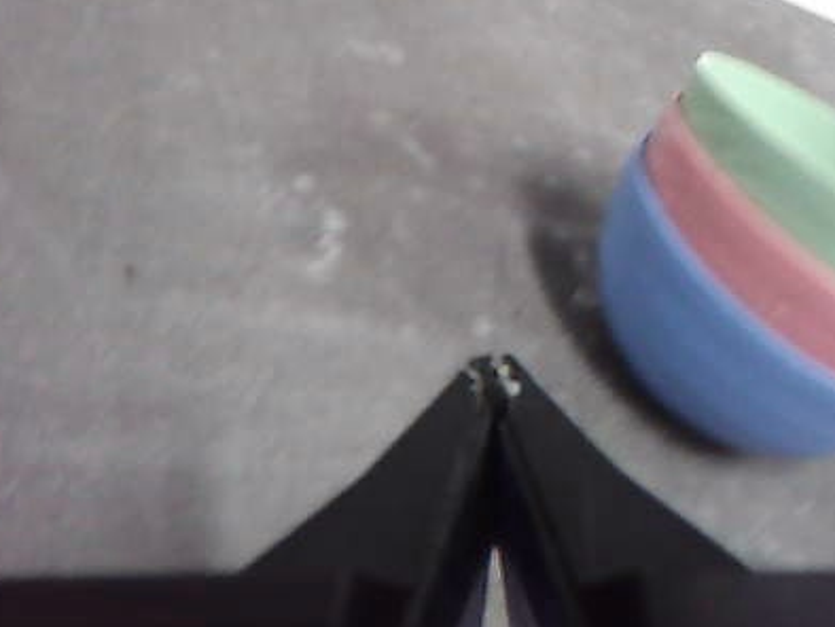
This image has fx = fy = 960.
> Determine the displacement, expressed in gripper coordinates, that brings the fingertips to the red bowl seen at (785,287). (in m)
It's 0.091 meters right, 0.063 meters down and 0.170 meters forward.
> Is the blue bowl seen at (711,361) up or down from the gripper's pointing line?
You'd move down.
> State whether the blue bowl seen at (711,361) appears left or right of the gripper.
That's right.
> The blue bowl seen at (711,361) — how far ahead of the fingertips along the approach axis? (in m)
Around 0.180 meters to go.
